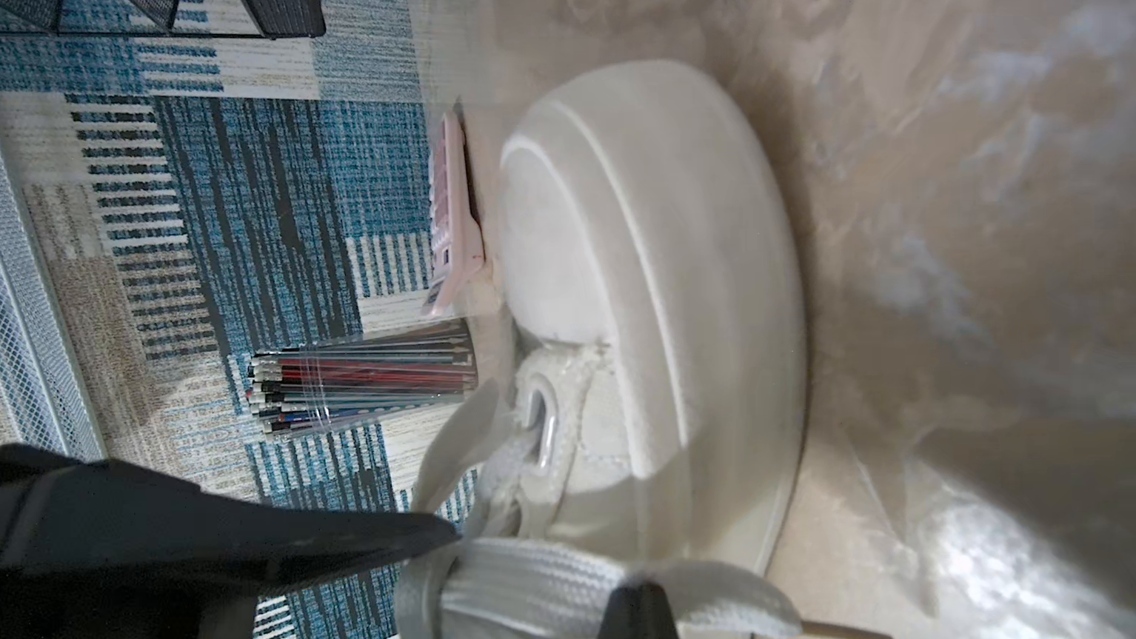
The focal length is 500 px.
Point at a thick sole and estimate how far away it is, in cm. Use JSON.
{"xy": [641, 203], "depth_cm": 9.1}
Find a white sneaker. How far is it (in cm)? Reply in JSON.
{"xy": [641, 466], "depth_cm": 9.7}
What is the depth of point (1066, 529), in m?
0.072
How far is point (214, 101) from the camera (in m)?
0.511
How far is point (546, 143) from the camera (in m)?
0.099
